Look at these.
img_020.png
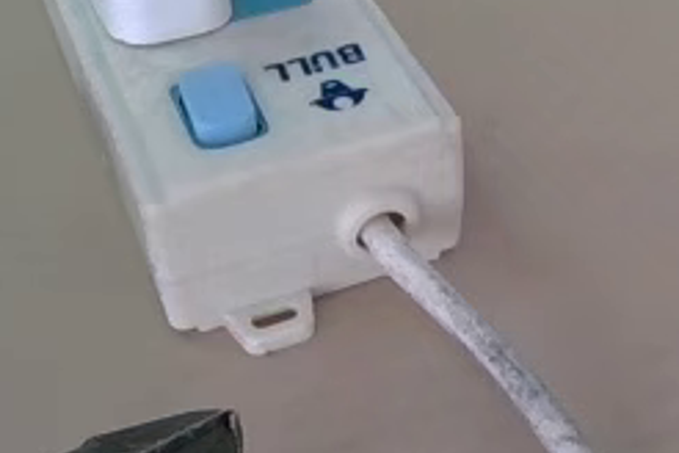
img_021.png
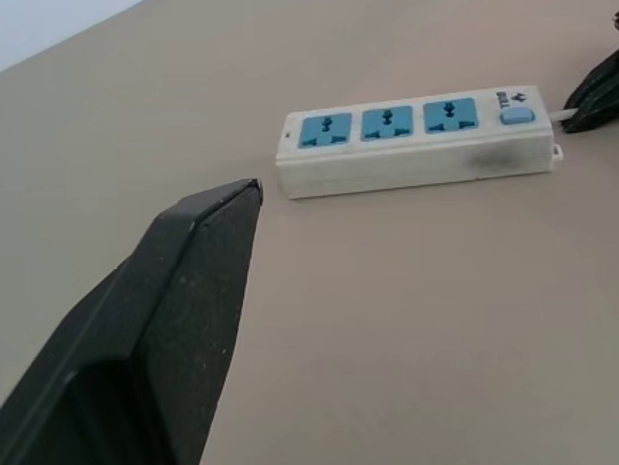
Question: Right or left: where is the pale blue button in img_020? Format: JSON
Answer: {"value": "left"}

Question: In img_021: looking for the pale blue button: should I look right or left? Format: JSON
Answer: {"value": "right"}

